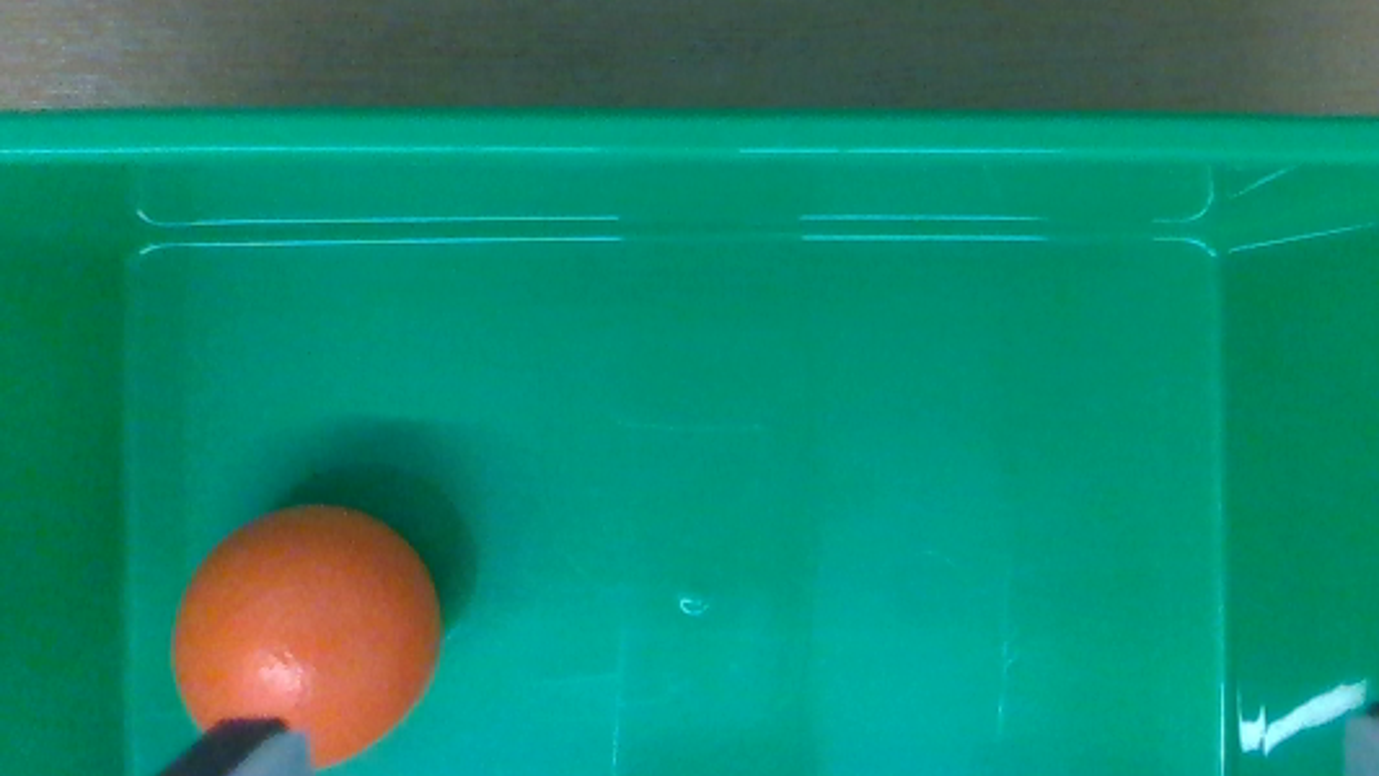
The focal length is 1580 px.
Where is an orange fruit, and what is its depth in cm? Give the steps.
Position in the image: (309, 629)
Edges: (188, 589), (433, 671)
Size in the image = √((433 − 188)² + (671 − 589)²) = 258 px
Physical size ≈ 7.1 cm
Distance from the camera = focal length × physical size / size in the image = 1580 × 7.1 / 258 = 43.5 cm
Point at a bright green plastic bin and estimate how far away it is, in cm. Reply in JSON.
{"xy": [777, 146], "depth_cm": 38.6}
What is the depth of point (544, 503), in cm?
50.3
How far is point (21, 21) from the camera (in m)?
0.490
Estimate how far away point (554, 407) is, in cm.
50.4
